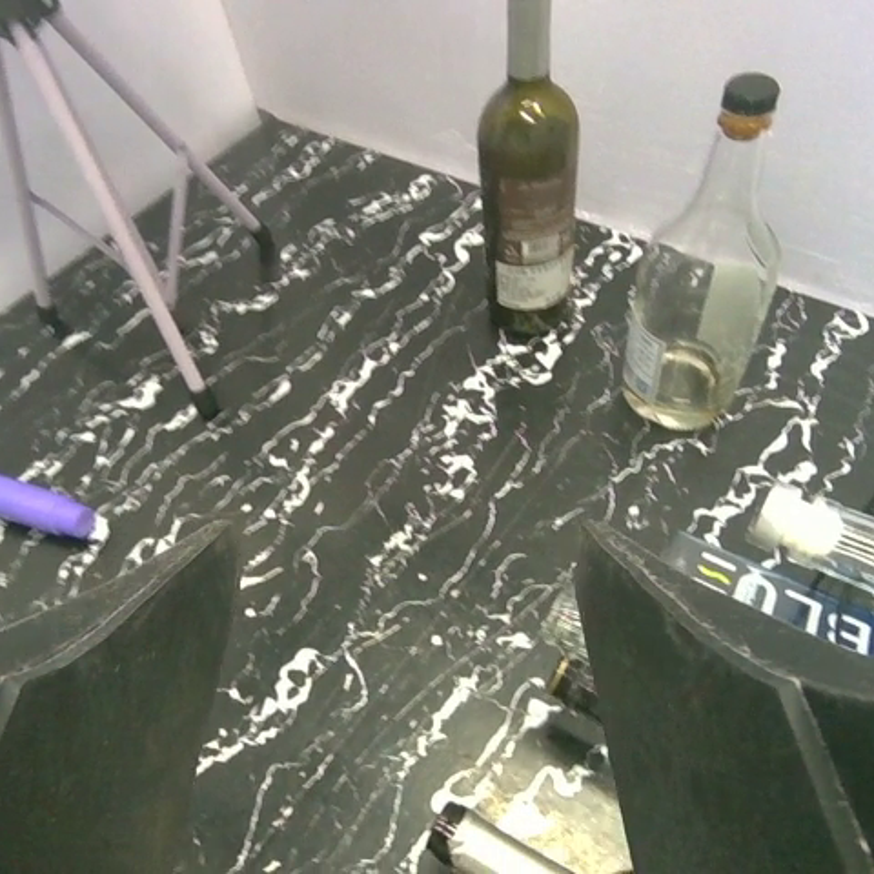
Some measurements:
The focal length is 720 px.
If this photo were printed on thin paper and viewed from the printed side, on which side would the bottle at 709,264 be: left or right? right
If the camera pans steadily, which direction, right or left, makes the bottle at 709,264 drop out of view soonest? left
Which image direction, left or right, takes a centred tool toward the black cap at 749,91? right
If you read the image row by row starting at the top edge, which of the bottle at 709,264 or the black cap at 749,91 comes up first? the black cap
